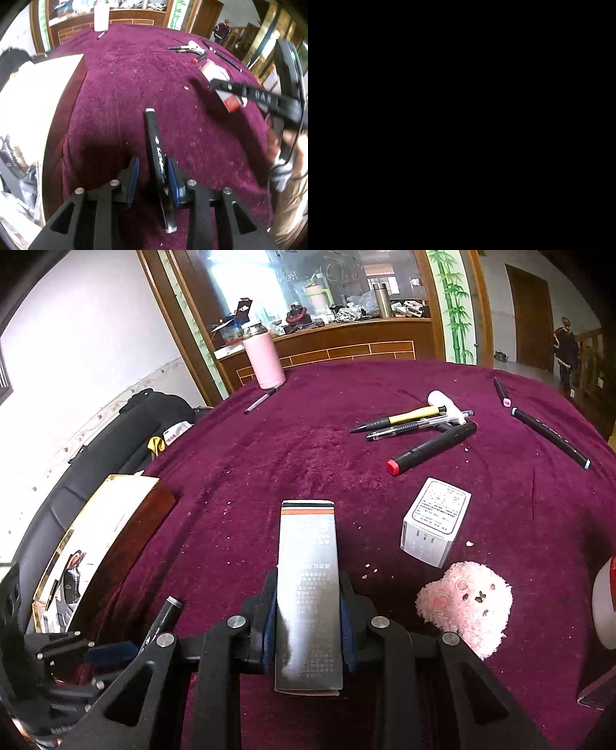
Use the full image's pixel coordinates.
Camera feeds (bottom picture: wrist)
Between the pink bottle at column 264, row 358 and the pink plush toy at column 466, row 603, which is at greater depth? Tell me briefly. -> It would be the pink bottle.
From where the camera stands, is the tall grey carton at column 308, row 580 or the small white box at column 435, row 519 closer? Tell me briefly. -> The tall grey carton is closer to the camera.
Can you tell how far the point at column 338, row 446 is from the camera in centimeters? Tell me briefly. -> Maybe 26.3 centimeters.
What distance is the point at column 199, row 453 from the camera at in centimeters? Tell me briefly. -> It's about 36.2 centimeters away.
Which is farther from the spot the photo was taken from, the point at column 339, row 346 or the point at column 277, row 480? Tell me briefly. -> That's the point at column 339, row 346.
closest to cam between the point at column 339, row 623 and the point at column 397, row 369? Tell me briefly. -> The point at column 339, row 623 sits closer.
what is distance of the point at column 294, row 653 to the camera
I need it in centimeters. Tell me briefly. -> It's roughly 8.3 centimeters from the lens.
